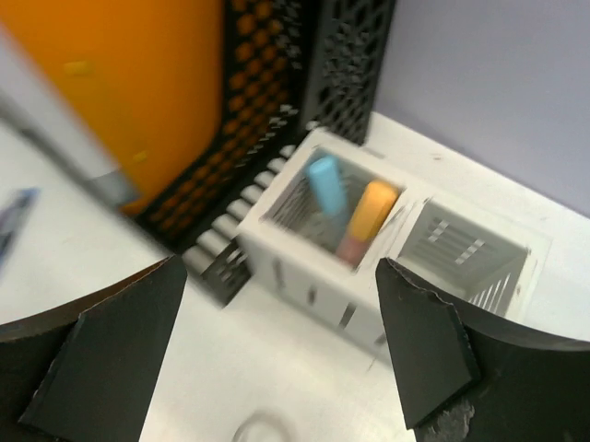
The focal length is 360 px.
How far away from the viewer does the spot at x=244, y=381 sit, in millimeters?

Roughly 341 millimeters

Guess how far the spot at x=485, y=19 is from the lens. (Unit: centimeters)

Roughly 33.1 centimeters

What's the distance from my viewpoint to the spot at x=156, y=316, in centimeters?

Roughly 12.1 centimeters

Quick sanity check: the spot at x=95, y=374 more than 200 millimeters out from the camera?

No

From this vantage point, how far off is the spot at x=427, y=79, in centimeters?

Roughly 41.9 centimeters

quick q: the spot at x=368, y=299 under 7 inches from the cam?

No

